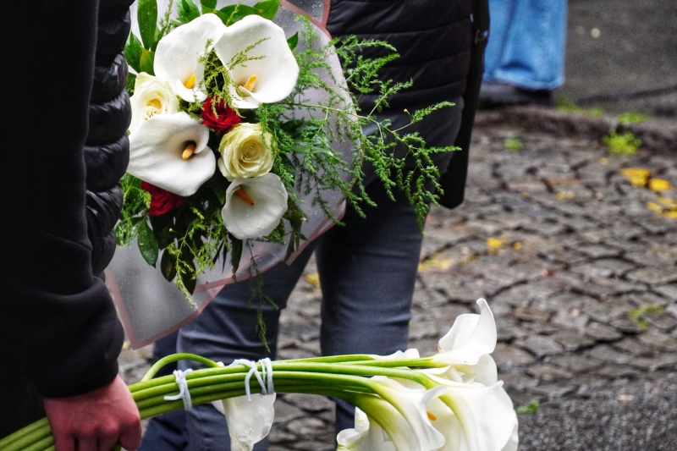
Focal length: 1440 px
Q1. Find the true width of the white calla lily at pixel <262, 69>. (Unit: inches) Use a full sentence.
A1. The true width of the white calla lily at pixel <262, 69> is 4.1 in.

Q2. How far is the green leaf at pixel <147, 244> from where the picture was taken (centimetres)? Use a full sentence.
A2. In camera coordinates, the green leaf at pixel <147, 244> has a depth of 174.9 cm.

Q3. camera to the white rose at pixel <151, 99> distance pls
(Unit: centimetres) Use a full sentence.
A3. The camera sees the white rose at pixel <151, 99> at a depth of 170.8 cm.

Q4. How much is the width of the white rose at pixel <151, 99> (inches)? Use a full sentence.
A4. The white rose at pixel <151, 99> has a width of 2.8 in.

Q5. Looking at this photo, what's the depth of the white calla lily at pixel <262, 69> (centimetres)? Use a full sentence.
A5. Looking through the camera, the white calla lily at pixel <262, 69> is about 172.3 cm away.

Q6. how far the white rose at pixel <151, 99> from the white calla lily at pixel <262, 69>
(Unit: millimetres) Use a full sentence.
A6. The distance of the white rose at pixel <151, 99> from the white calla lily at pixel <262, 69> is about 137 mm.

